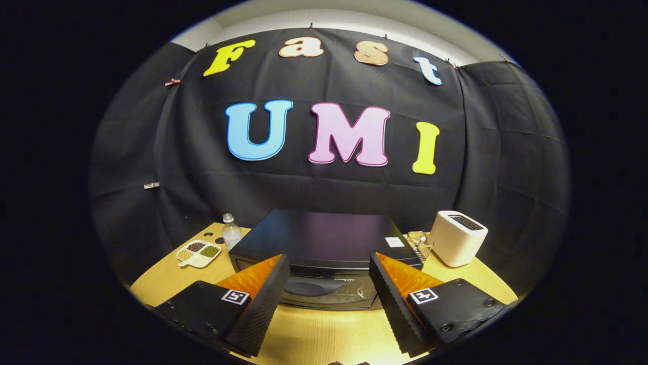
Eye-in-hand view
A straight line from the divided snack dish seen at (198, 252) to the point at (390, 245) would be 0.597 meters long.
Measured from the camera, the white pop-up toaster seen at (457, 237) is 0.363 meters away.
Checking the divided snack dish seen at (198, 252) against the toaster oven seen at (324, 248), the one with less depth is the toaster oven.
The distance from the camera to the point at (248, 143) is 0.677 meters.
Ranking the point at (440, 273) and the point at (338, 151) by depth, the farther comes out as the point at (338, 151).
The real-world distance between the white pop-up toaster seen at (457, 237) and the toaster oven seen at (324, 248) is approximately 0.429 meters.
